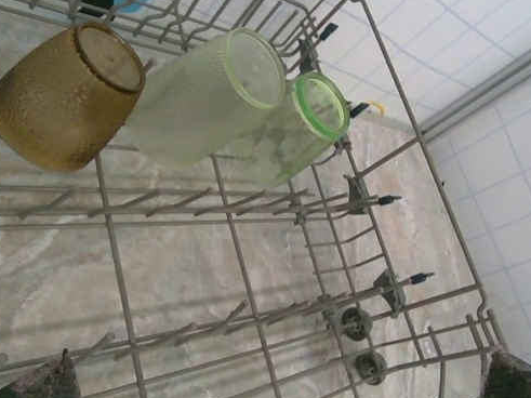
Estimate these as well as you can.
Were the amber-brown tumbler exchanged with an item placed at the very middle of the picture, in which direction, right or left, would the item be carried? left
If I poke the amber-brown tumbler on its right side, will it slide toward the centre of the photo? no
